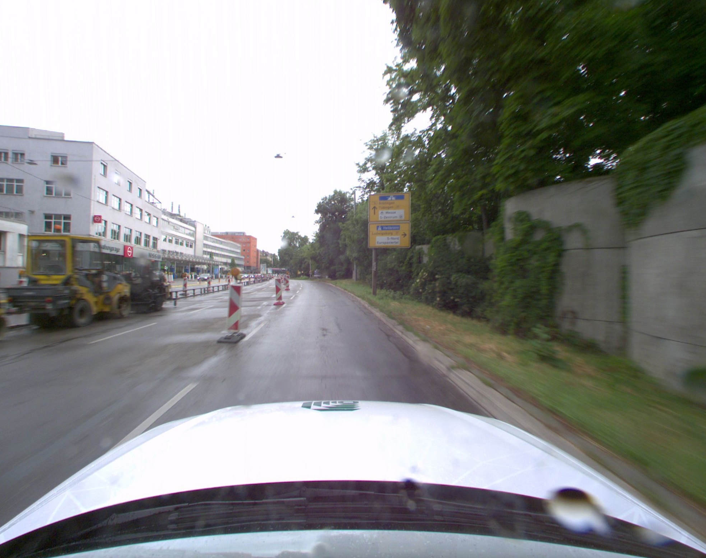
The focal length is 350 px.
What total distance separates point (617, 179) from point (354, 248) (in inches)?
997

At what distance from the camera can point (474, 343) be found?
21.9 ft

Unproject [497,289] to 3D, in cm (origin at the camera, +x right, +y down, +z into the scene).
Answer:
(382, 27, 971)

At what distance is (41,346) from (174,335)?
8.59ft

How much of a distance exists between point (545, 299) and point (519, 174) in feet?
9.79

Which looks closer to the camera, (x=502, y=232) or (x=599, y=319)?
(x=599, y=319)

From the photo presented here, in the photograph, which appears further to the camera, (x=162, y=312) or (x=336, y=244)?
(x=336, y=244)

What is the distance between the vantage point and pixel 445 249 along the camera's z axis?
675 inches

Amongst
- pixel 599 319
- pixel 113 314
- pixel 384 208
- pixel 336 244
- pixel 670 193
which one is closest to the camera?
pixel 670 193

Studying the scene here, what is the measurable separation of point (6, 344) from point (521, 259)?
12298 millimetres

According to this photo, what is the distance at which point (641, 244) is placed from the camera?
5.96 meters

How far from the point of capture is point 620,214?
265 inches

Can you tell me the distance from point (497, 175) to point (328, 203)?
4550 centimetres

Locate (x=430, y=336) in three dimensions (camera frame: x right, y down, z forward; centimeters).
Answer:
(161, 119, 757)

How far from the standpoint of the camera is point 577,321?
809cm

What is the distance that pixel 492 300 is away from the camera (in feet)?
31.7

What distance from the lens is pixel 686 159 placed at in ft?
16.6

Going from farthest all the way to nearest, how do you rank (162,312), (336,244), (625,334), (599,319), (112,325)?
(336,244)
(162,312)
(112,325)
(599,319)
(625,334)

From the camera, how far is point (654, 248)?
563cm

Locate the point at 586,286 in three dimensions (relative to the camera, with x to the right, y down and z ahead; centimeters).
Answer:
(498, 14, 794)

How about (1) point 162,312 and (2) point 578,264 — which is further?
(1) point 162,312

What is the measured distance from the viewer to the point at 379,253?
1156 inches

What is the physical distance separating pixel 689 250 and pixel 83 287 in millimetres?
13409
